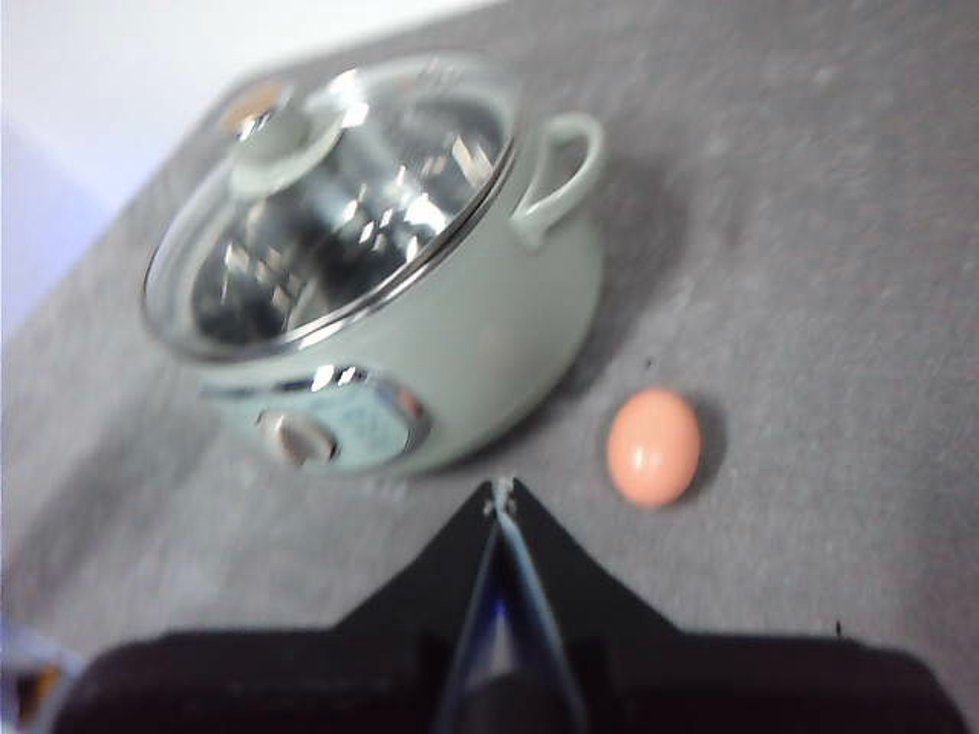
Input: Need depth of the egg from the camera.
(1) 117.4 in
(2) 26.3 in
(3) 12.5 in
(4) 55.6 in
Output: 3
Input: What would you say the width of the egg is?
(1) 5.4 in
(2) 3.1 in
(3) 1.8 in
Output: 3
